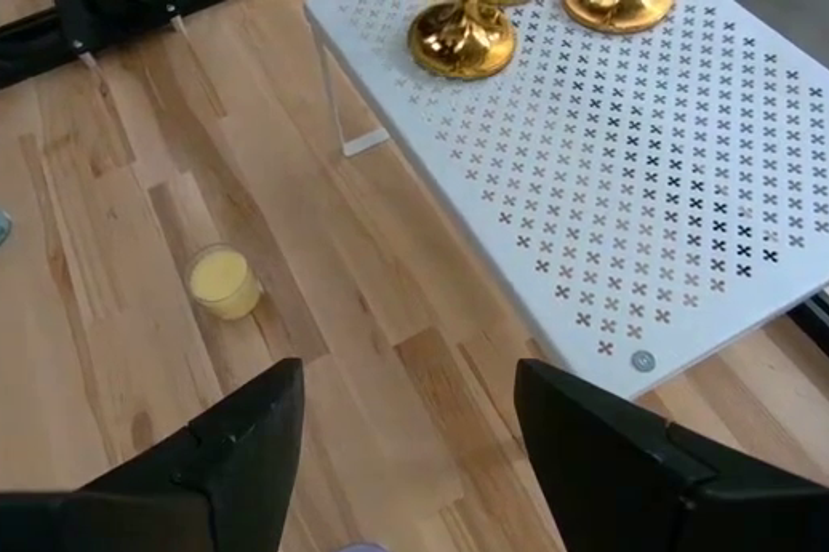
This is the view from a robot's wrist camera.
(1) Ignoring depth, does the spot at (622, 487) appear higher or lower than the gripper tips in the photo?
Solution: Lower.
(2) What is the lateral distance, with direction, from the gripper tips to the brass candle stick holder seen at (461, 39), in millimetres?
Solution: Right 45mm.
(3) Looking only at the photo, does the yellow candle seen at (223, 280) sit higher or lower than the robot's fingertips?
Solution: Higher.
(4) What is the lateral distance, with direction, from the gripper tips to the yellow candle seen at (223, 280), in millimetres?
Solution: Left 121mm.
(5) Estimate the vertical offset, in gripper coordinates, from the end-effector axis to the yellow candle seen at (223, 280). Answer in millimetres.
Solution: Down 76mm.
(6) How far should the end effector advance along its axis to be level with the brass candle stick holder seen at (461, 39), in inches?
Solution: 9.7in.
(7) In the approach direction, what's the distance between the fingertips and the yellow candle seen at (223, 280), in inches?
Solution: 10.9in.
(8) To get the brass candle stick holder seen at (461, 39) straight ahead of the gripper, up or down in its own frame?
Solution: Up.
